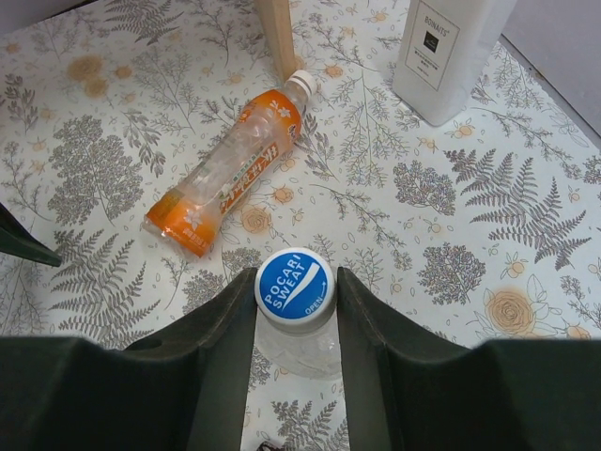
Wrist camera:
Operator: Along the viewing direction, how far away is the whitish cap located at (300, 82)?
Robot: 379 mm
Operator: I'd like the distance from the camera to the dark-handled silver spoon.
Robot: not in view
